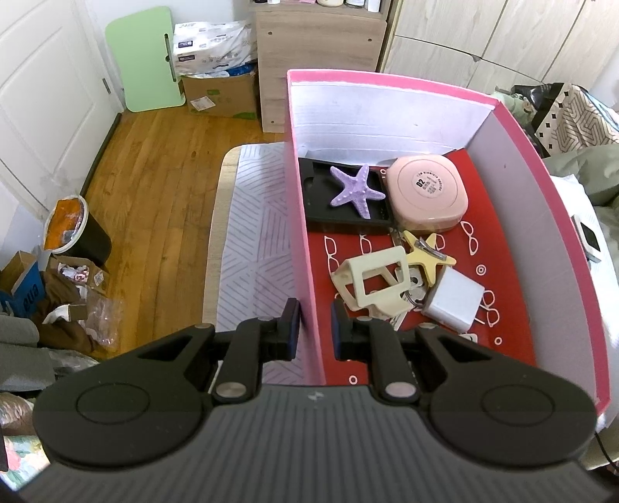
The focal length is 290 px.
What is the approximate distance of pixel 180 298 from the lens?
88.3cm

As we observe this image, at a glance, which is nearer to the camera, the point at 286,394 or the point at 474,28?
the point at 286,394

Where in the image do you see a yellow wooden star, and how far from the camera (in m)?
(425, 257), 0.224 m

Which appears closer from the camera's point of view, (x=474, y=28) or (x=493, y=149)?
(x=493, y=149)

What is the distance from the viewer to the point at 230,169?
10.59 inches

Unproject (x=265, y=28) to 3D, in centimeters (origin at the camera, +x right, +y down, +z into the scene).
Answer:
(-17.0, -72.7, 77.7)

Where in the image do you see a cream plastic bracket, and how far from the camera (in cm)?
(373, 284), 21.0 cm

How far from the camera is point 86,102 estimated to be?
0.920 metres

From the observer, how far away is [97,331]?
75.0 cm

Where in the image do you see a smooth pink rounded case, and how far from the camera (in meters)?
(427, 191), 0.235 meters

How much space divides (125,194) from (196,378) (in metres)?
1.266

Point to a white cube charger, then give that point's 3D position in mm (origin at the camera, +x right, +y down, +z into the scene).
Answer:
(452, 304), at (106, 49, 201)

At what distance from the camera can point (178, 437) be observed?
1.67 inches

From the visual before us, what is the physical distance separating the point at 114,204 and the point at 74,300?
18.89 inches

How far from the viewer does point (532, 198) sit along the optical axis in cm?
19.1

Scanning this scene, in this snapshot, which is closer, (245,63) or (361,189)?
(361,189)

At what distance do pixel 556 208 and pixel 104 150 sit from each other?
64.87 inches

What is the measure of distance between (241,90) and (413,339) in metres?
1.277

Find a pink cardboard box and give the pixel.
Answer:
[301, 232]

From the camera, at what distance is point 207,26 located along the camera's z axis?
2.820ft

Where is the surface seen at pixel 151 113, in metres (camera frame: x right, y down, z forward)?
(-0.882, -0.687, 1.261)

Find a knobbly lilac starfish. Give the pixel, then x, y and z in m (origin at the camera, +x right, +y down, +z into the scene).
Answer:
(357,190), at (0.035, -0.042, 0.232)

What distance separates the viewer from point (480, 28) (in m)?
0.683
